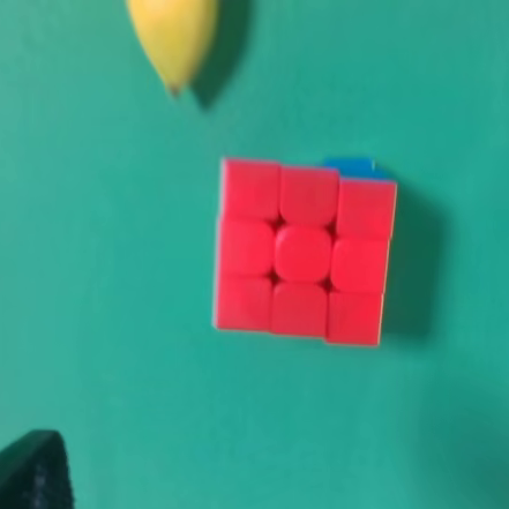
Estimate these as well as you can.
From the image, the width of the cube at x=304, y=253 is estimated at 5.9 cm.
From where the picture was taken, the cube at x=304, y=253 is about 24.0 cm away.
